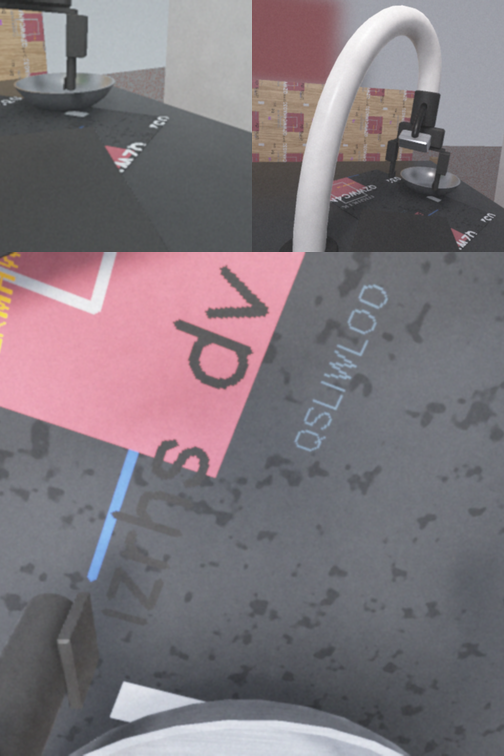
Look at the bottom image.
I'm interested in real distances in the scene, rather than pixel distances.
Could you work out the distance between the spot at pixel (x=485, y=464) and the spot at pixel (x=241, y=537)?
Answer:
3.0 inches.
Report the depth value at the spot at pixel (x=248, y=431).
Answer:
7.0 inches.
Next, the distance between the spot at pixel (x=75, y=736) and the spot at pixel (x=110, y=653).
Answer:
1.6 inches.
